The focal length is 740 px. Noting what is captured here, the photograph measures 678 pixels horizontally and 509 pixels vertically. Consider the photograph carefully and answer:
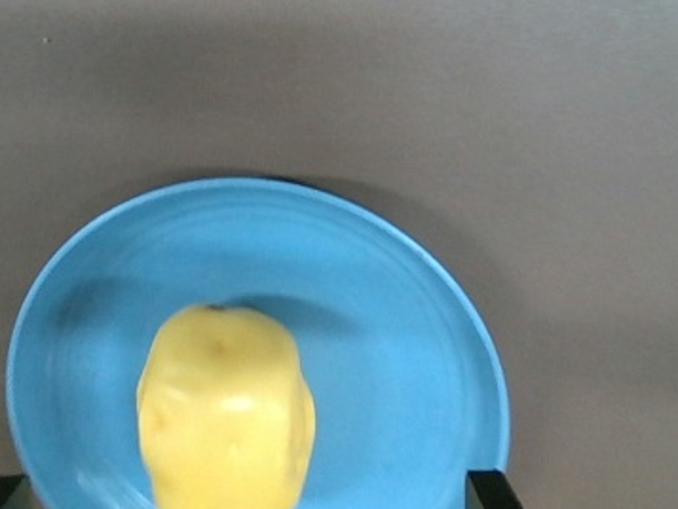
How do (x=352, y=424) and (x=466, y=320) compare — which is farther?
(x=352, y=424)

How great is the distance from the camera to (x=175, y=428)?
0.253m

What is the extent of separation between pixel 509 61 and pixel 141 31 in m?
0.134

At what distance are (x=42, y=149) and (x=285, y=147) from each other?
97 millimetres

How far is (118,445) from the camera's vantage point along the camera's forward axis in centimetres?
31.3

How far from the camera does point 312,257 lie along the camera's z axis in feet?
0.920

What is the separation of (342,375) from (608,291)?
0.106 m

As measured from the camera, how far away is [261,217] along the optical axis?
0.907 ft

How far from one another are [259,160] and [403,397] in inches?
4.29

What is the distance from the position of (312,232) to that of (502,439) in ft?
0.338

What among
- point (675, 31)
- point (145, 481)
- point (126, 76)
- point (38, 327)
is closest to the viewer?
point (675, 31)

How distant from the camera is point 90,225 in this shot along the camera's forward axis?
272 millimetres

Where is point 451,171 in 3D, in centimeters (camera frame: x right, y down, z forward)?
(4.1, -3.0, 27.2)

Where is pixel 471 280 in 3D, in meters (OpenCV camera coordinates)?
(0.050, 0.010, 0.284)

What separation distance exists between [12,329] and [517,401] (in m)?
0.213

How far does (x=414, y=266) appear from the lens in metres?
0.271

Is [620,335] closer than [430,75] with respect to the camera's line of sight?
No

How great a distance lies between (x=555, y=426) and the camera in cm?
30.0

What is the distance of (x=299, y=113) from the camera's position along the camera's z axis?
270mm

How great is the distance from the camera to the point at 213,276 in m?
0.287

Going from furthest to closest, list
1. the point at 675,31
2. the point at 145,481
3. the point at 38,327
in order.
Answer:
the point at 145,481
the point at 38,327
the point at 675,31

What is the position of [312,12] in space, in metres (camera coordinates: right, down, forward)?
(-0.010, -0.086, 0.258)
